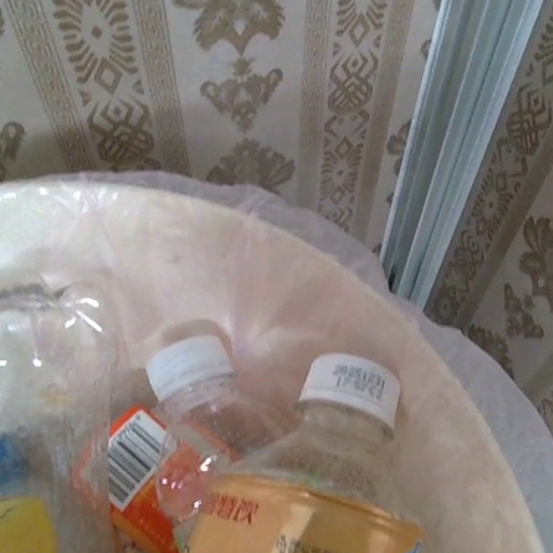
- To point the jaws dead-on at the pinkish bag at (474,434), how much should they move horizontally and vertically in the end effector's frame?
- You'd move 38mm right and 27mm down.
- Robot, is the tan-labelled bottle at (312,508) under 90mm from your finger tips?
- yep
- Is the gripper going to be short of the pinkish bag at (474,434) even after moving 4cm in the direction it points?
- yep
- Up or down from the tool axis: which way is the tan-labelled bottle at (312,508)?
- Move down.
